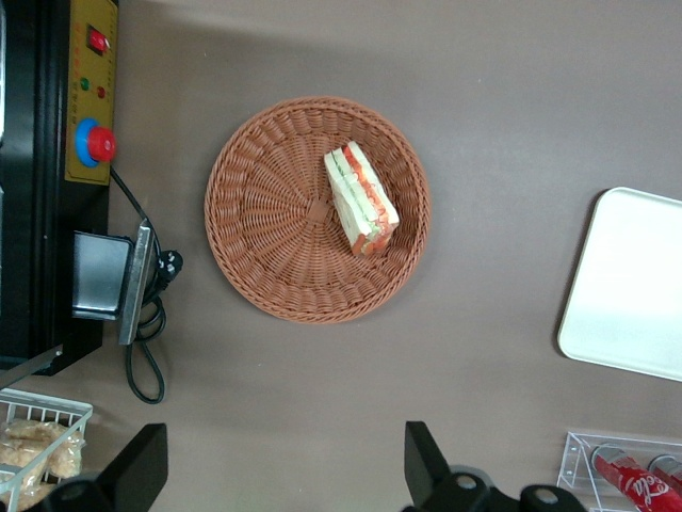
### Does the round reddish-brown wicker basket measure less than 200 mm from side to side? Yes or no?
no

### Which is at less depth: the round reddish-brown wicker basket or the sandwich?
The closer one is the sandwich.

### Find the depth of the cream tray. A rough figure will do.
Estimated at 621 mm.

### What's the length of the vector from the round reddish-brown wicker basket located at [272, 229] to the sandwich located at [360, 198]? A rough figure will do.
Close to 148 mm.

